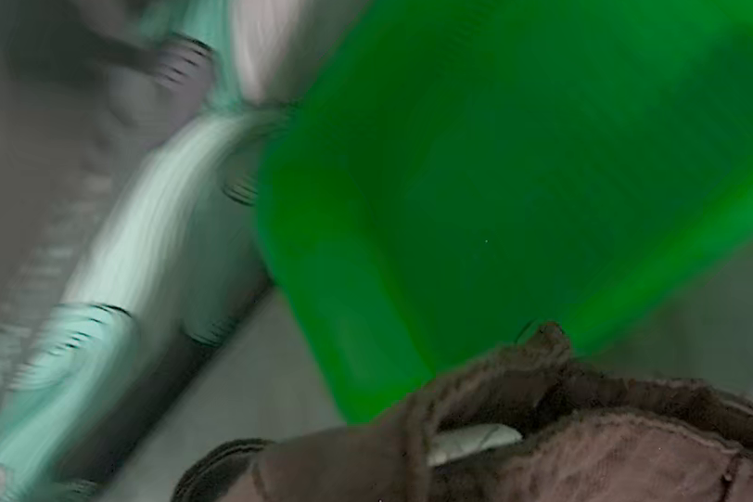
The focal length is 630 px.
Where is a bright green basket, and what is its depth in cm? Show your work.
Pixel: (599, 85)
Endpoints: (360, 22), (697, 272)
Apparent size = √((697 - 360)² + (272 - 22)²) = 420 px
True size ≈ 26.5 cm
Distance = focal length × true size / apparent size = 630 × 26.5 / 420 = 39.8 cm
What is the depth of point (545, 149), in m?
0.46
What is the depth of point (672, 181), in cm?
40.0
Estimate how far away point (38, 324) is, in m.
0.28
